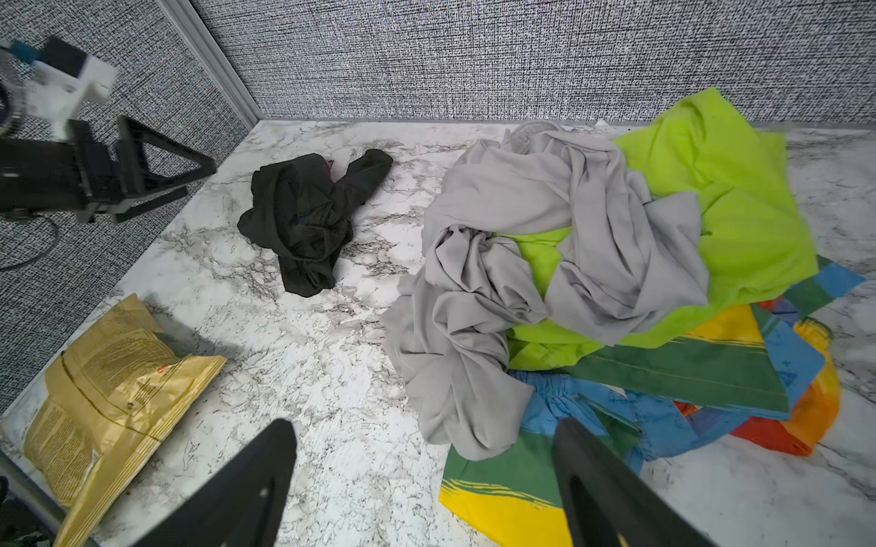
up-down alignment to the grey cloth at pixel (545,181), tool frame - up 1 centimetre
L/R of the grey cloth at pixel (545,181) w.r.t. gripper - right
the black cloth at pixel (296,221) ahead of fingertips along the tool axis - 37 centimetres
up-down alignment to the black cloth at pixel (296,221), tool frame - down 6 centimetres
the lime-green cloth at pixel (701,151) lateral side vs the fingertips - right
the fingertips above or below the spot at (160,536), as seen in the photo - above
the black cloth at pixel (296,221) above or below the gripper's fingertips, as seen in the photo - above
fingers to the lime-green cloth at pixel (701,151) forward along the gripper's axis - 23 centimetres
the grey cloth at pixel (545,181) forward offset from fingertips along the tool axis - 27 centimetres
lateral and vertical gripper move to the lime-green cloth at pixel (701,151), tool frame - right 26 centimetres, then up 5 centimetres
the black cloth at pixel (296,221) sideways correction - left 18 centimetres
